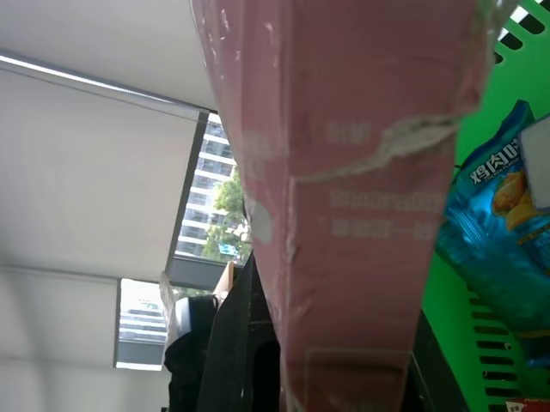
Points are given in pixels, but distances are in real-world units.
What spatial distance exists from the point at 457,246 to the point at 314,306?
0.823 feet

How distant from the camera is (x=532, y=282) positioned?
8.86 inches

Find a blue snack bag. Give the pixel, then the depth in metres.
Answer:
(504, 223), 0.230 metres

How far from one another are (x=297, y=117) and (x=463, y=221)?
0.252m

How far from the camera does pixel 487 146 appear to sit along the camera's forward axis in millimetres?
240

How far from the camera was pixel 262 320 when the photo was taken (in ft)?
0.219

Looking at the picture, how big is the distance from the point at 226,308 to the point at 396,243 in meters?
0.038

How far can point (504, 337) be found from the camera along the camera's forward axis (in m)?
0.274

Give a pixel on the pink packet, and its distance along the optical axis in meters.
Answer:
(351,172), 0.049 meters

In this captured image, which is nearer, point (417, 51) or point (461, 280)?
point (417, 51)

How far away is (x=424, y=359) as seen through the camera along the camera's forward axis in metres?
0.066

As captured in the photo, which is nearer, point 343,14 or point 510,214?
point 343,14

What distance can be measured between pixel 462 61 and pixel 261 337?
0.056 m

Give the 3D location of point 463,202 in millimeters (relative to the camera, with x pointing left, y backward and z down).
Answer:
(-142, -255, -3)

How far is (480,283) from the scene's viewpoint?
262mm

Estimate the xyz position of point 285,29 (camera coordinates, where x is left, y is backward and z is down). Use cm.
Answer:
(-0.1, -4.5, -2.4)

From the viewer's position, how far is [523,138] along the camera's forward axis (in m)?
0.216

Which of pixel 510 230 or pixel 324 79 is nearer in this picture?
pixel 324 79

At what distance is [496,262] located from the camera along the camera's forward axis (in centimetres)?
24.1
